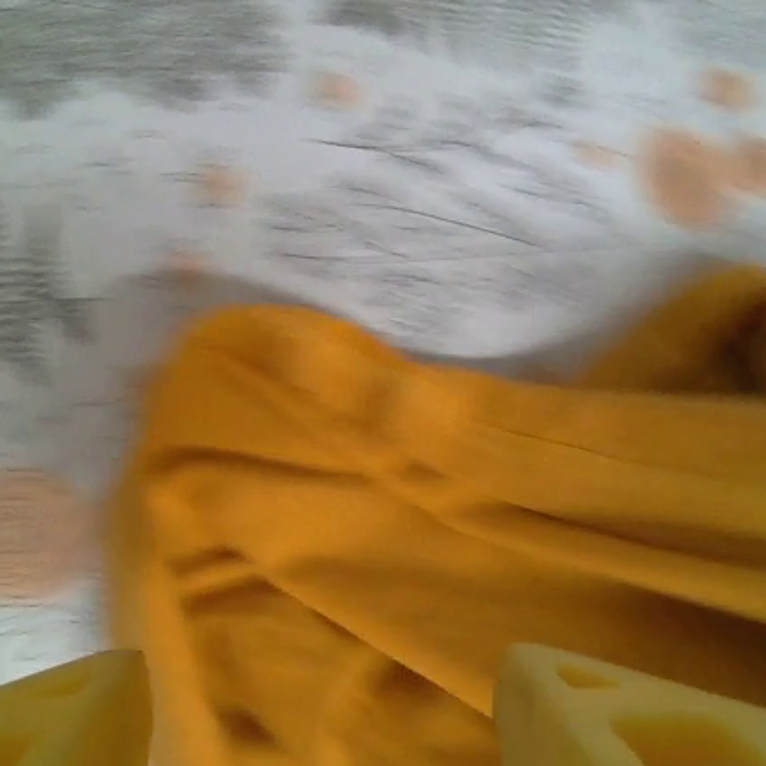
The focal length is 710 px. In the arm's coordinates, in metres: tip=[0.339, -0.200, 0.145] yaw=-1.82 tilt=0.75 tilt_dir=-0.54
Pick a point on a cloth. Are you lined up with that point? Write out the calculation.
Cloth: pixel (349, 517)
Going straight down, the gripper lands at: (221, 641)
Error right in the picture ≈ 0.038 m
Error up in the picture ≈ 0.034 m
Picture right, in the arm's axes = (cos(yaw), sin(yaw)) = (cos(-1.82), sin(-1.82)) = (-0.247, -0.969)
Picture up, in the arm's axes = (-sin(yaw), cos(yaw)) = (0.969, -0.247)
Move = error right × picture right + error up × picture up = 0.038 × (-0.247, -0.969) + 0.034 × (0.969, -0.247) = (0.024, -0.045) m
Target = tip + move = (0.339, -0.200) + (0.024, -0.045) = (0.363, -0.245) m
Length of the move = √(0.024² + (-0.045)²) = 0.051 m
Lined up (within 0.02 m)? 0.051 ≥ 0.02, so no
